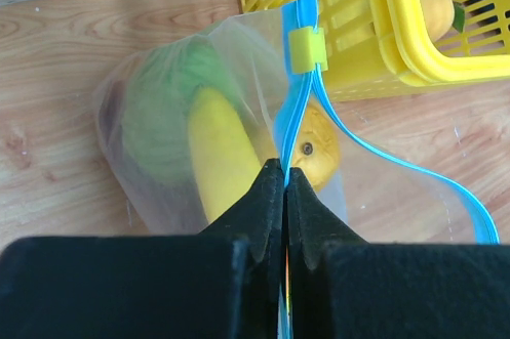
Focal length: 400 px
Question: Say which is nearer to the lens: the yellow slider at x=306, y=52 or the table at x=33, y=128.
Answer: the yellow slider

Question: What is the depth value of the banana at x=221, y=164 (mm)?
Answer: 204 mm

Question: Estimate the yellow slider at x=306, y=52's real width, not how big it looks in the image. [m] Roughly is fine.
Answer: 0.01 m

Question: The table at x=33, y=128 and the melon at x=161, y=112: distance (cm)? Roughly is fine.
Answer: 15 cm

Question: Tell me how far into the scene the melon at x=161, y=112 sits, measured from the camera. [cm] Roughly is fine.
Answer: 24 cm

